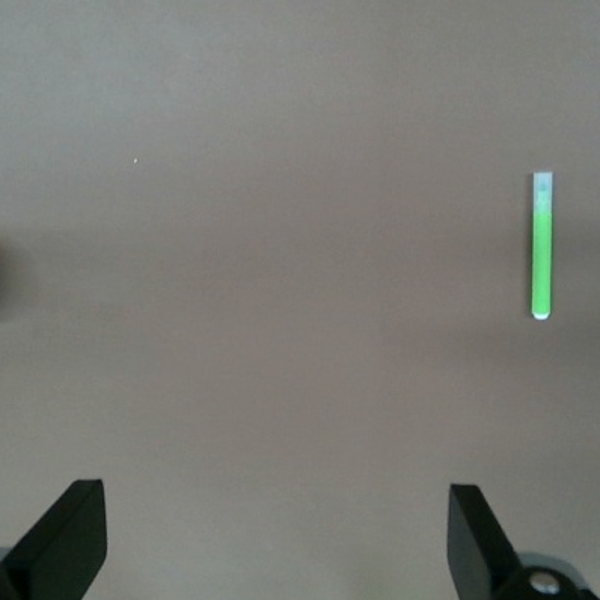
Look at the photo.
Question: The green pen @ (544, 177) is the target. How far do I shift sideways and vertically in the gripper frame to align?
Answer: 20.4 cm right, 11.2 cm up

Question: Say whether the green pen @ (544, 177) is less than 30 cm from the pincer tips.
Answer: no

